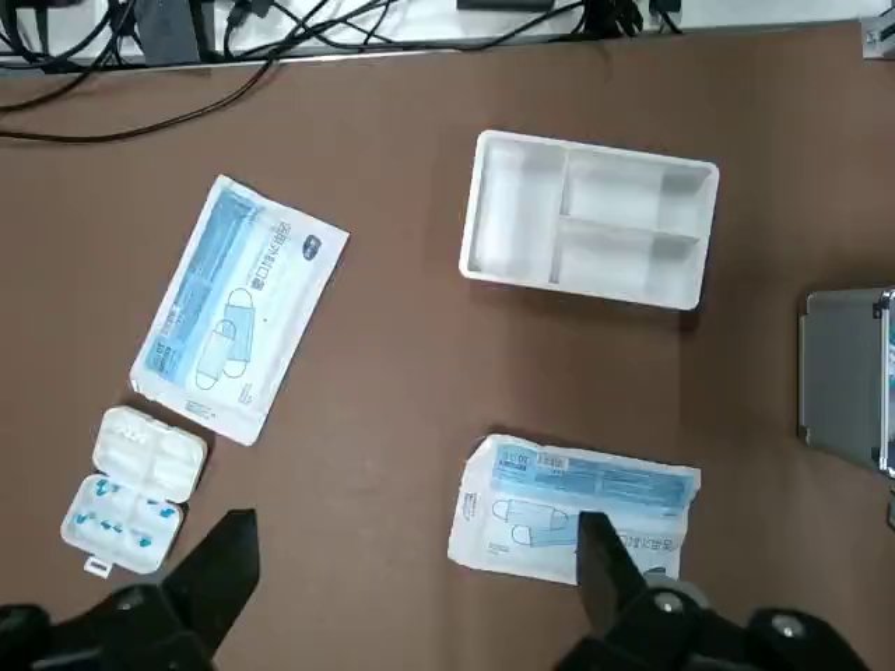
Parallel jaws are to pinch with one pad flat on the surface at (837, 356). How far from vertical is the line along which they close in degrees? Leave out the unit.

89

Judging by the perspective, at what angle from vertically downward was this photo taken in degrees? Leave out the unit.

2

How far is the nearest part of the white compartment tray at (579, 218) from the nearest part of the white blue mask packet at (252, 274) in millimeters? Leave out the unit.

118

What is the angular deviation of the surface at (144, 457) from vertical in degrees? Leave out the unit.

87

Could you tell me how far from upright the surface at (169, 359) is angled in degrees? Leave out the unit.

87

